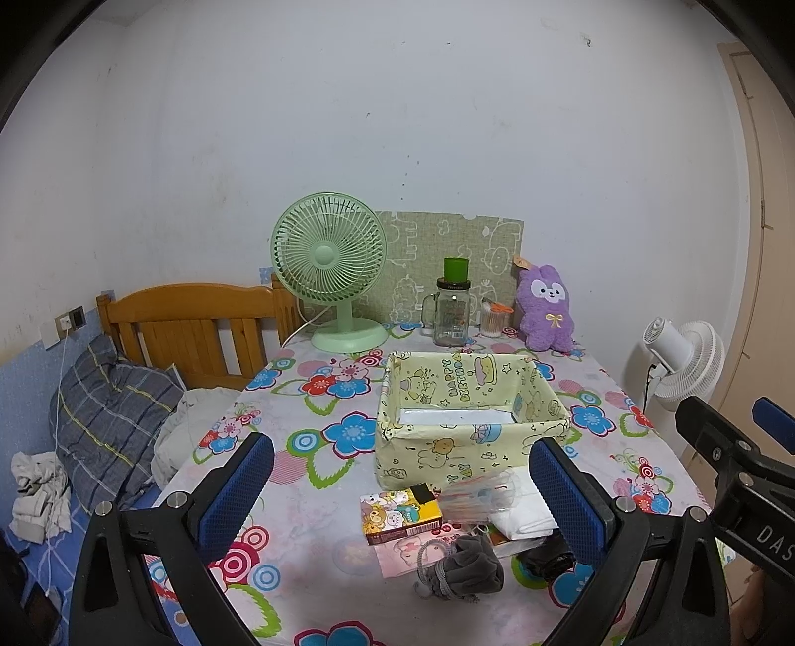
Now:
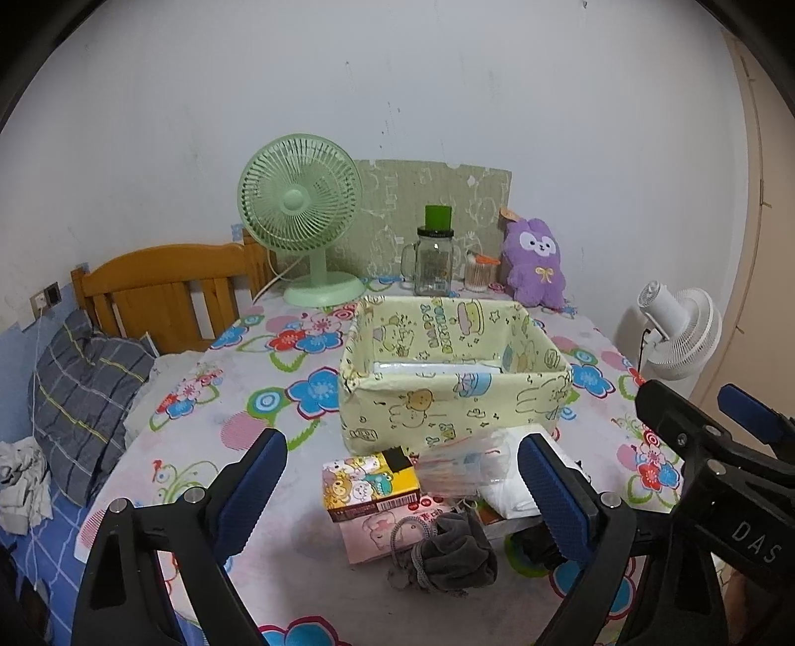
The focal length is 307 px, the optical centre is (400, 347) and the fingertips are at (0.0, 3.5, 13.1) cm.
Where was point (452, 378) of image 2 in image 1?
[470, 428]
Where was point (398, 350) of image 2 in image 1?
[421, 398]
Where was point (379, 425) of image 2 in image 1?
[409, 466]
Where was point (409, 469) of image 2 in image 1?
[433, 501]
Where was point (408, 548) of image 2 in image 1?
[432, 564]
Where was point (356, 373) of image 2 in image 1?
[392, 425]
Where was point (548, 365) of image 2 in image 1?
[551, 414]
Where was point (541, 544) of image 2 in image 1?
[544, 560]
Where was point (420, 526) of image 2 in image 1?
[442, 547]
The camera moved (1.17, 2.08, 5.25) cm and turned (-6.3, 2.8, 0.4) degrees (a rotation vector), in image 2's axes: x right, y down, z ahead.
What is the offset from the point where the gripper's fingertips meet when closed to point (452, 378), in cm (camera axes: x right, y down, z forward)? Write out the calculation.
In image 1: (470, 428)
Lens distortion: too large to triangulate
Depth ≈ 21.9 cm
Right of the camera = (x - centre x) · depth / focal length = (452 - 400) · 21.9 / 307 = 3.7 cm
Down from the camera = (y - centre y) · depth / focal length = (378 - 347) · 21.9 / 307 = 2.2 cm
From the fingertips = (right, down, depth) - fingertips = (3.7, 2.2, 21.9) - (0.0, 3.5, 13.1) = (3.7, -1.3, 8.8) cm
Between the fingers? no
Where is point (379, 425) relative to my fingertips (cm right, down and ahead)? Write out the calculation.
In image 1: (409, 466)
Lens distortion: small
Without the rotation = (409, 466) rotated by (6.3, -2.8, -0.4) degrees = (395, 429)
Parallax in x = 395 - 379 = 16 px
Pixels from centre = 395 - 400 = -5 px
Depth = (focal length · move right - pixels from centre · move ahead) / parallax = (307 · 1.17 - (-5) · 5.25) / 16 = (359.19 - (-26.25)) / 16 = 385.44 / 16 = 24.1 cm
Right of the camera ≈ -1.7 cm
Down from the camera ≈ 6.3 cm
From the fingertips = (right, down, depth) - fingertips = (-1.7, 6.3, 24.1) - (0.0, 3.5, 13.1) = (-1.7, 2.8, 11.0) cm
Between the fingers? no
